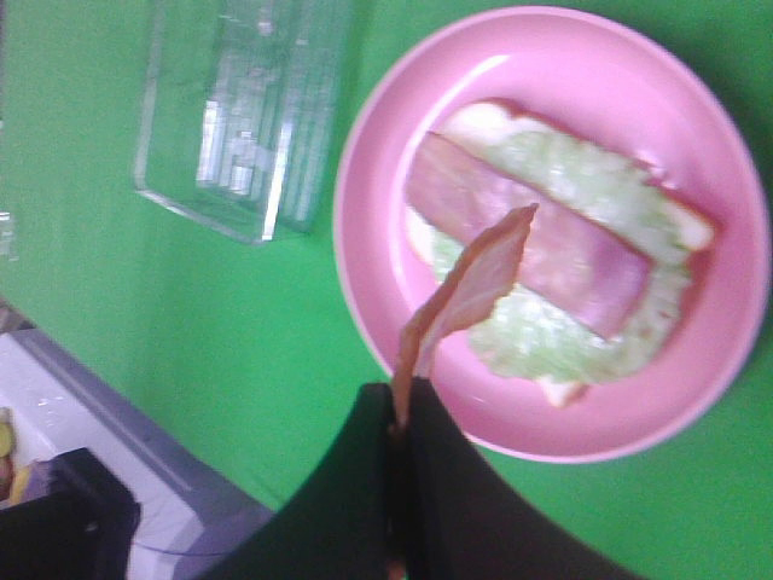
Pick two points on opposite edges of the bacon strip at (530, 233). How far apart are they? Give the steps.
Physical span ≈ 12.5 cm
Edge pixels: (416, 158), (635, 303)
Span in pixels = sqrt((635 - 416)^2 + (303 - 158)^2) = 263 px
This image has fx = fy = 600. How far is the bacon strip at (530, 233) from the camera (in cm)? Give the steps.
Distance = focal length * physical span / span in pixels = 600 * 12.5 / 263 = 28.5 cm
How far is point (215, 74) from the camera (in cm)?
43.7
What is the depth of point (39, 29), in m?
0.58
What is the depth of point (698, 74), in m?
0.26
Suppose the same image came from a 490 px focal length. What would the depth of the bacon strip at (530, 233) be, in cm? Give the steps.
Distance = focal length * physical span / span in pixels = 490 * 12.5 / 263 = 23.3 cm
